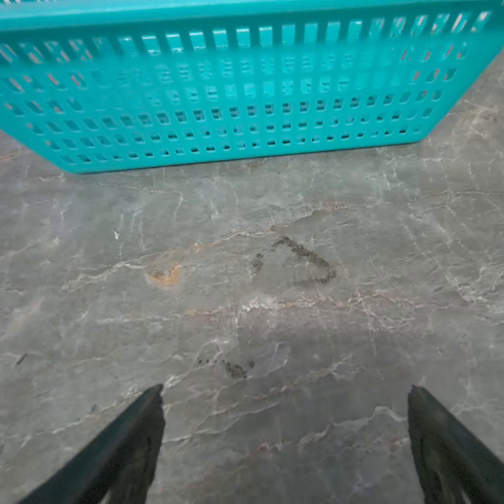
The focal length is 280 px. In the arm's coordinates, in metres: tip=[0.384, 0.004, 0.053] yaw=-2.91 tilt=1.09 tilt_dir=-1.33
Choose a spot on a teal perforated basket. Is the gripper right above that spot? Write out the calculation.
Teal perforated basket: at (203, 109)
Going straight down, the gripper lands at: (282, 418)
Gap right in the picture ≈ -0.042 m
Gap up in the picture ≈ 0.139 m
Picture right, in the arm's axes = (cos(yaw), sin(yaw)) = (cos(-2.91), sin(-2.91)) = (-0.973, -0.230)
Picture up, in the arm's axes = (-sin(yaw), cos(yaw)) = (0.230, -0.973)
Move = gap right × picture right + gap up × picture up = -0.042 × (-0.973, -0.230) + 0.139 × (0.230, -0.973) = (0.073, -0.126) m
Goal = tip + move = (0.384, 0.004) + (0.073, -0.126) = (0.457, -0.122) m
Distance to move = √(0.073² + (-0.126)²) = 0.146 m
Lined up (within 0.02 m)? 0.146 ≥ 0.02, so no
